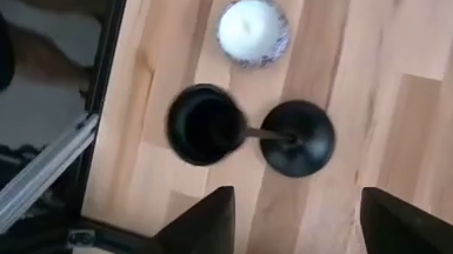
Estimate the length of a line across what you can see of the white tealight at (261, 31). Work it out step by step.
Actual size ≈ 6.0 cm
Edges: (218, 31), (286, 31)
Size in the image = 286 - 218 = 68 px
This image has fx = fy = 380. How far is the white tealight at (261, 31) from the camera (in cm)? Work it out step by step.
Distance = focal length · actual size / size in the image = 380 · 6.0 / 68 = 33.5 cm
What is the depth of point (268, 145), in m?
0.35
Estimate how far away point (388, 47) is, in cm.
33.0
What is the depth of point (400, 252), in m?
0.08
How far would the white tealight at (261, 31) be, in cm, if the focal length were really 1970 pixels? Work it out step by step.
Distance = focal length · actual size / size in the image = 1970 · 6.0 / 68 = 173.8 cm
